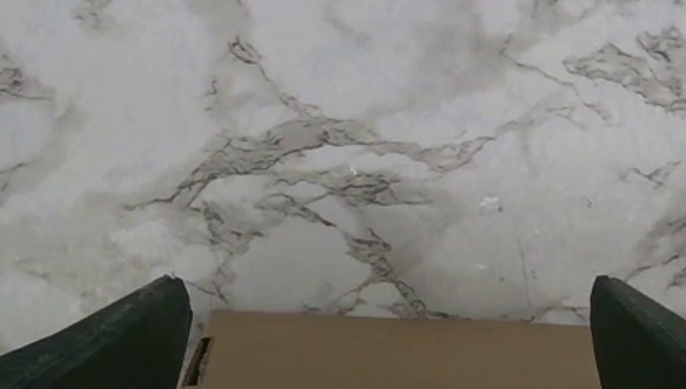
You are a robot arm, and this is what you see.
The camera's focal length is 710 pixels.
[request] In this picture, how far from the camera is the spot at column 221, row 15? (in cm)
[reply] 31.0
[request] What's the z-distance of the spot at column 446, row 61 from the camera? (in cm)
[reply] 32.1
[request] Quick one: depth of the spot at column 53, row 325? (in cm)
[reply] 29.0
